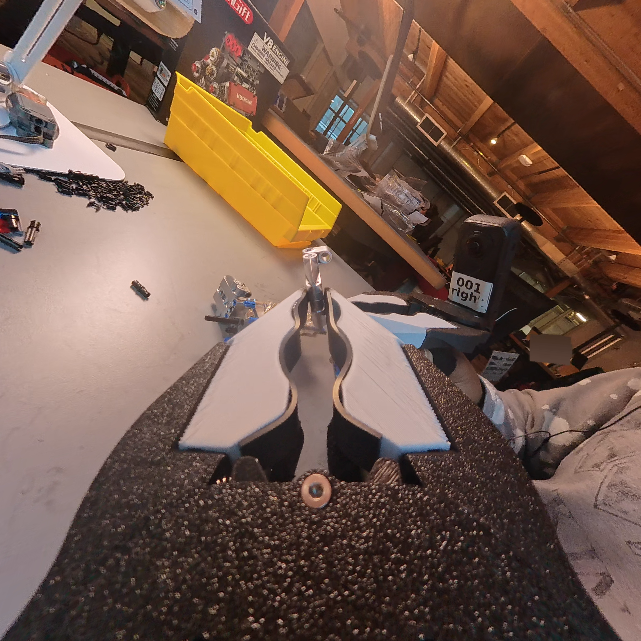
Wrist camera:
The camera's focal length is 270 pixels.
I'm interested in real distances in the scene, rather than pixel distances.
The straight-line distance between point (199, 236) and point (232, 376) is 30cm.
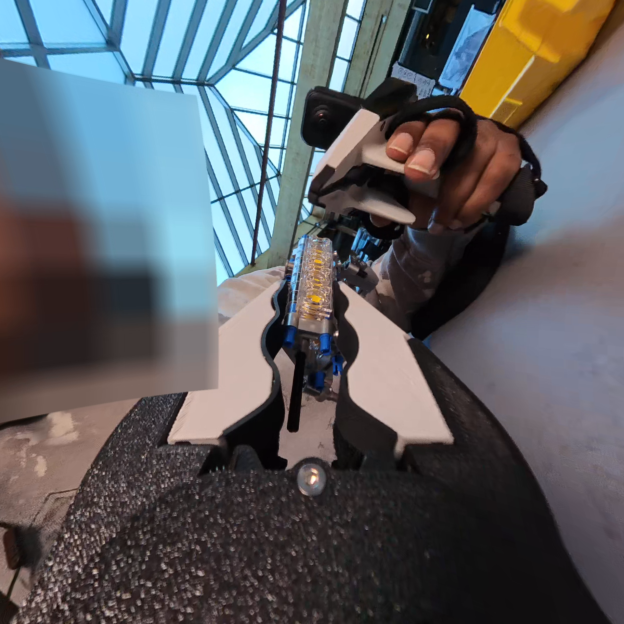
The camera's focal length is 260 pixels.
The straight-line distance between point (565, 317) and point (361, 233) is 468cm.
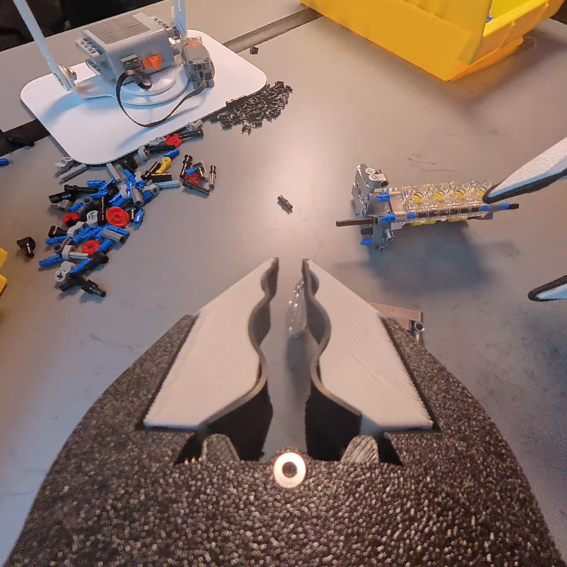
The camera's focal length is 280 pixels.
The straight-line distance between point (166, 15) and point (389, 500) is 57cm.
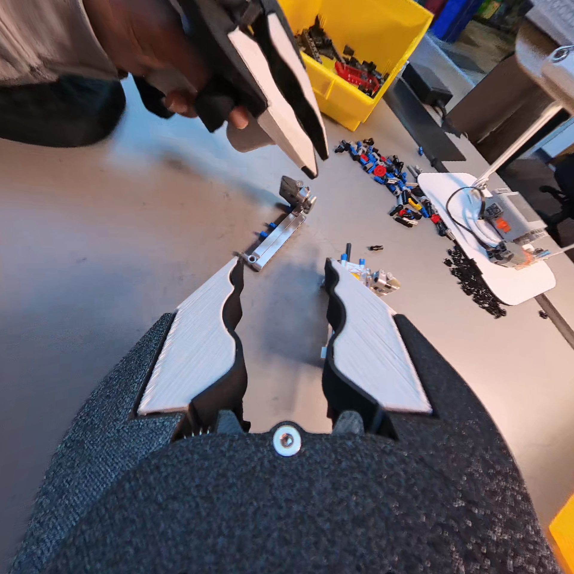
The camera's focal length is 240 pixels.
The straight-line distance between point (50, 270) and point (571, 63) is 47cm.
